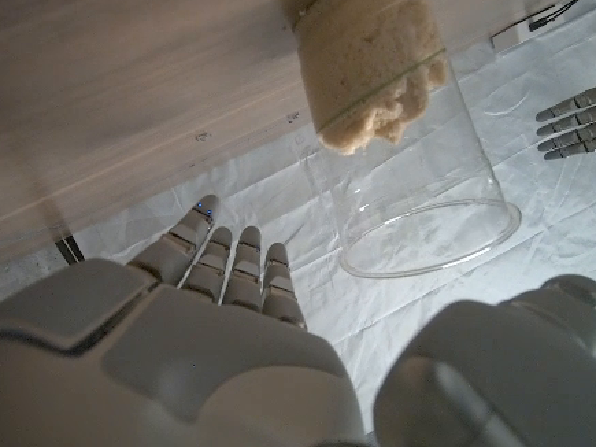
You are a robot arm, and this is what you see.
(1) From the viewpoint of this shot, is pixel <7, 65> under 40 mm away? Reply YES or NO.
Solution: NO
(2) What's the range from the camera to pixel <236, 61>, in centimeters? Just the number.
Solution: 16.3
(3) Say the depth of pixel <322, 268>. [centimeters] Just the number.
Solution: 85.9
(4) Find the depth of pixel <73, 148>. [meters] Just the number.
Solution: 0.166
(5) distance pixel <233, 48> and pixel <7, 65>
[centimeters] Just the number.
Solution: 9.1
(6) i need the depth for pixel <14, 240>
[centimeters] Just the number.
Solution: 38.0
